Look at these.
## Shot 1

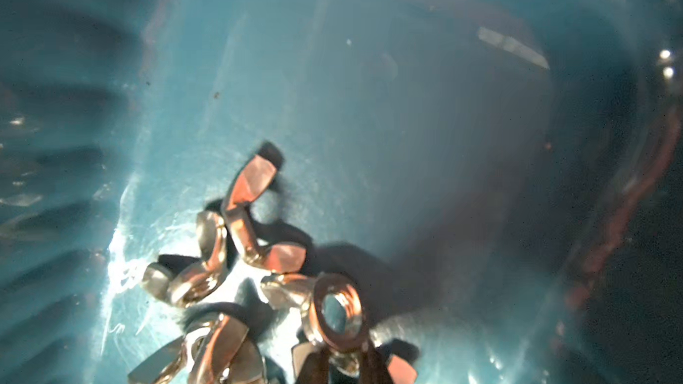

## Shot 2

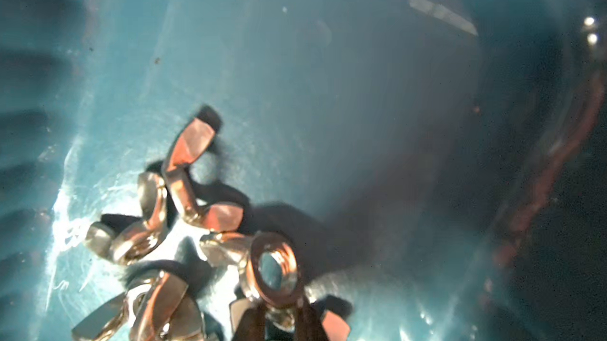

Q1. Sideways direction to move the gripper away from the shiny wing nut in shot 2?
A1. Right

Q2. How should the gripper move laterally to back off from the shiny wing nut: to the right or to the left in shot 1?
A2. Right

